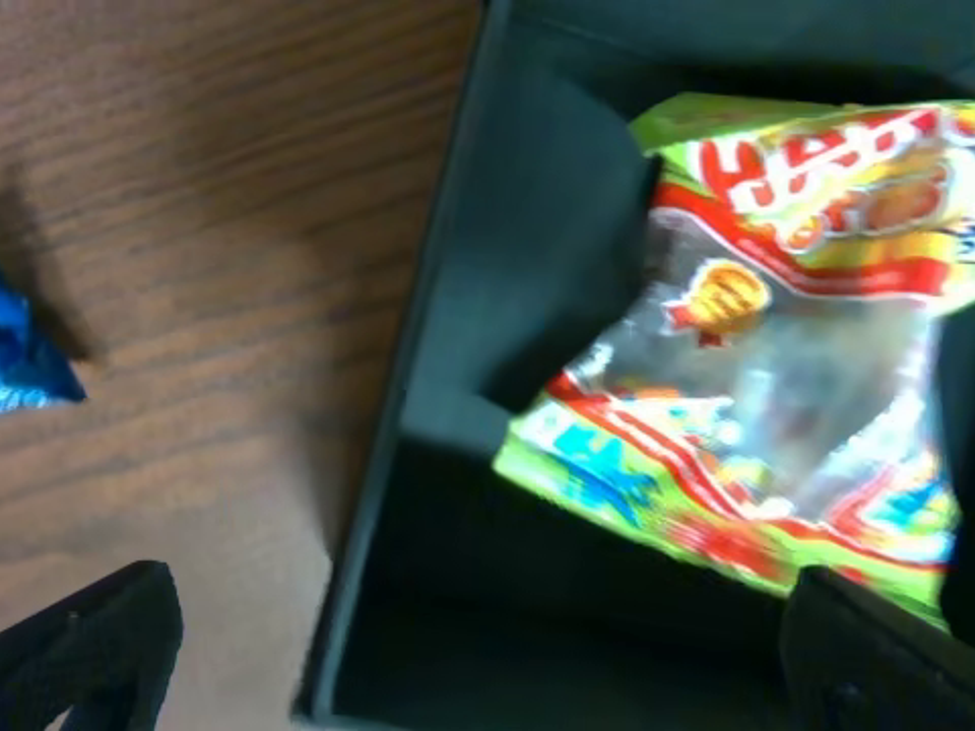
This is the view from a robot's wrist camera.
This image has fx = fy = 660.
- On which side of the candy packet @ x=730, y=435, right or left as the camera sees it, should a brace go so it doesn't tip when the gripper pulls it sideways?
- Left.
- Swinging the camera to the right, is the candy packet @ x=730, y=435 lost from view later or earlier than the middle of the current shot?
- Later.
